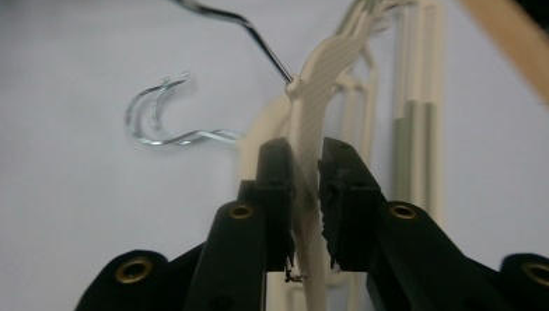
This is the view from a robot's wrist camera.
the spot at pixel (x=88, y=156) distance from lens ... 7.7 in
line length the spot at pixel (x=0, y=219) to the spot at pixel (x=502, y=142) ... 13.5 in
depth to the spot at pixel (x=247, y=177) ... 7.9 in
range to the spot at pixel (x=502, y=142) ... 9.3 in
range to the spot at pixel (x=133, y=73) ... 8.9 in
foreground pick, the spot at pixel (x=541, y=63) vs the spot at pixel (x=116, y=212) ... The spot at pixel (x=116, y=212)
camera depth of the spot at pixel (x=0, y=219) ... 6.9 in
